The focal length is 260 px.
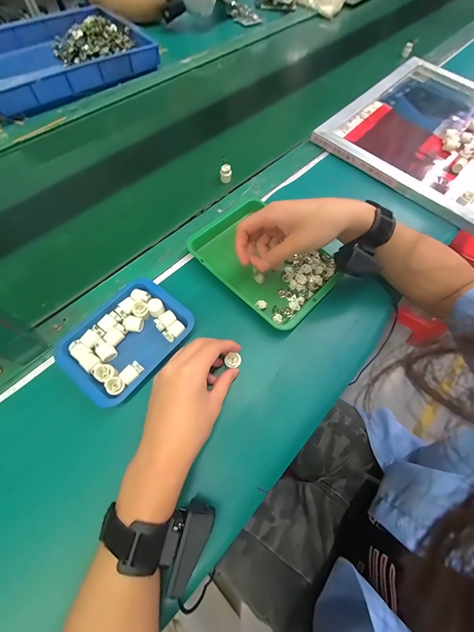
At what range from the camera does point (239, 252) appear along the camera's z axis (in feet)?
1.111

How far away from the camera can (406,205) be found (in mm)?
511

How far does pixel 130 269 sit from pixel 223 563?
46.3 cm

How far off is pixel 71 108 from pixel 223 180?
1.269 ft

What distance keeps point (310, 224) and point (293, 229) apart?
0.065ft

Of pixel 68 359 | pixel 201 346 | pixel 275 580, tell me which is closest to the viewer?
pixel 201 346

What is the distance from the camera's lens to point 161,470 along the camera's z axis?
0.793 ft

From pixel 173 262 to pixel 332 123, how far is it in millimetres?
475

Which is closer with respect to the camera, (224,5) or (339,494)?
(339,494)

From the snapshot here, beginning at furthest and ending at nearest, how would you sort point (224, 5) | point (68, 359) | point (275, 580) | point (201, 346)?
point (224, 5), point (275, 580), point (68, 359), point (201, 346)

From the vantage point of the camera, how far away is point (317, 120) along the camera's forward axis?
2.881ft

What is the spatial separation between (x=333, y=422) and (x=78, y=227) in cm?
56.4

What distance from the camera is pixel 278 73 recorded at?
98.0 centimetres

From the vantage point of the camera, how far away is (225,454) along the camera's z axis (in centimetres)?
41.9

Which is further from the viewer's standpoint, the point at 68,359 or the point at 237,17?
the point at 237,17

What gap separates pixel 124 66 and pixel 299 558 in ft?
3.341

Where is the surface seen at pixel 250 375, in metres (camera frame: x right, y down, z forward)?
(0.024, 0.108, 0.463)

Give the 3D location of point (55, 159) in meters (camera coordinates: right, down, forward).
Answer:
(-0.386, -0.332, 0.543)

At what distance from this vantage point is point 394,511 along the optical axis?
302 millimetres

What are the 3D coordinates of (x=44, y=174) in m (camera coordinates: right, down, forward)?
(-0.408, -0.300, 0.543)

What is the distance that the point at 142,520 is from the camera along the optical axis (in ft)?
0.726

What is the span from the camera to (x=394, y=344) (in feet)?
3.719

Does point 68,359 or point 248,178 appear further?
point 248,178
